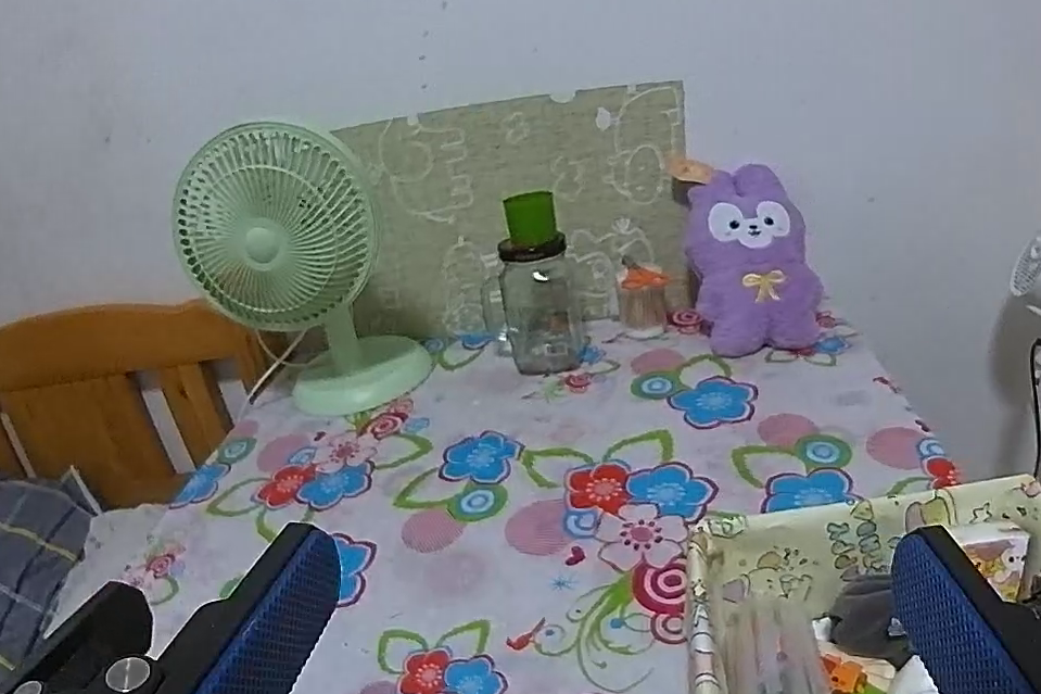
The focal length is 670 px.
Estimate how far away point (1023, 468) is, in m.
0.968
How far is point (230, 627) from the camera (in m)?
0.076
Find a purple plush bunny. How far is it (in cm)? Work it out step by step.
Position in the image: (760, 294)
Opposite edges: (697, 272), (804, 250)
Span in pixels = sqrt((804 - 697)^2 + (272 - 250)^2) = 109 px
True span ≈ 12.1 cm
Distance from the camera = focal length * true span / span in pixels = 670 * 12.1 / 109 = 74.4 cm
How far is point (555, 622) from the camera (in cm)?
39.5
